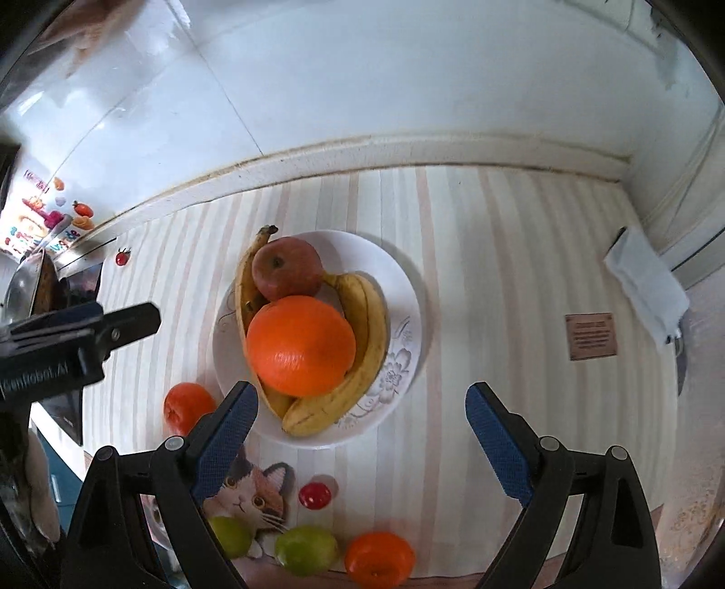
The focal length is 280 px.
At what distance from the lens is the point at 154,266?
365 mm

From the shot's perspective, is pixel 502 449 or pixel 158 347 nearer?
pixel 502 449

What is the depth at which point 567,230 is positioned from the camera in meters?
0.263

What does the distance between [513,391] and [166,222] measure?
0.562 meters

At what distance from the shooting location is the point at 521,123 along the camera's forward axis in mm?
246

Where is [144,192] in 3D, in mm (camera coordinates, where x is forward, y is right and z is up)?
(347, -375, 200)

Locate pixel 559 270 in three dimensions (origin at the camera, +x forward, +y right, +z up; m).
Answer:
(0.252, 0.222, 0.041)

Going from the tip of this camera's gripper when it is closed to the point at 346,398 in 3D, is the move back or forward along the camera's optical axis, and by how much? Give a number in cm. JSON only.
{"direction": "forward", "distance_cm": 9.1}

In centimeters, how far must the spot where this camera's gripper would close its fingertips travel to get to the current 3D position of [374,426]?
10.2

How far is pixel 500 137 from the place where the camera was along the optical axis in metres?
0.271

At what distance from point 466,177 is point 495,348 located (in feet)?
0.701

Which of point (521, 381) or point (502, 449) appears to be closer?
point (502, 449)

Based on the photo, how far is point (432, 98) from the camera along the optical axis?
238 millimetres

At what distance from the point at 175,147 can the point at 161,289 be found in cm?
21.1

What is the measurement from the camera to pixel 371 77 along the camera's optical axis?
0.217 meters

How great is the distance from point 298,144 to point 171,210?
26.9 centimetres

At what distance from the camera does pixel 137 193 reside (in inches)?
13.62

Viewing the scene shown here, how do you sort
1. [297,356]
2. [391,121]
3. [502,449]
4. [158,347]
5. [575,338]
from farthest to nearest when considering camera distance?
[158,347] → [391,121] → [575,338] → [297,356] → [502,449]

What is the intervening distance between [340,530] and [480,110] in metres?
0.479

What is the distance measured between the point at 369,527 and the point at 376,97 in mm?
443

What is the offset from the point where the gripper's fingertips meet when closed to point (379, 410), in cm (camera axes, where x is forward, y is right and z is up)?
(9.2, 1.5, -4.9)

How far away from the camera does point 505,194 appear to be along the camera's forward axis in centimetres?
29.2

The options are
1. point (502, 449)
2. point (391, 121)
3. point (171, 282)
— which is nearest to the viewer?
point (502, 449)

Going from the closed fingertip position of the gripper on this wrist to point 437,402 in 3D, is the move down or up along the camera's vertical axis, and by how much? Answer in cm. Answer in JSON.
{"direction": "down", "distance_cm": 5.0}

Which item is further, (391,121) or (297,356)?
(391,121)

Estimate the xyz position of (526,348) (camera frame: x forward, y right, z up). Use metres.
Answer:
(0.237, 0.162, -0.040)

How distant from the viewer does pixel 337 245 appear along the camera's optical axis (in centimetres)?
27.7
